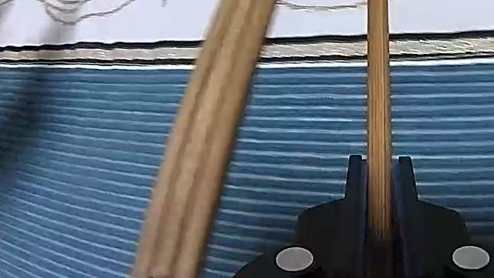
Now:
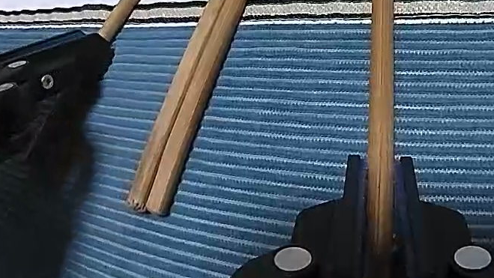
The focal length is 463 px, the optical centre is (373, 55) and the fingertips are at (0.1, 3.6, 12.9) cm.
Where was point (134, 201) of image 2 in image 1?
[156, 271]
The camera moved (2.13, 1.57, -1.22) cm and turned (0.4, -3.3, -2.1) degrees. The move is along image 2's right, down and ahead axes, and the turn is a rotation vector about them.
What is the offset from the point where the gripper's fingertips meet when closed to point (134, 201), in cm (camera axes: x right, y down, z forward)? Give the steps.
In image 1: (156, 271)
Lens distortion: too large to triangulate
Depth by eye ≈ 13.7 cm
Right of the camera ≈ -8.1 cm
Down from the camera ≈ 5.0 cm
Offset = (right, down, depth) - fingertips = (-8.1, 5.0, 13.7) - (0.1, 3.6, 12.9) = (-8.2, 1.4, 0.8) cm
Is that point where the fingertips would close? no
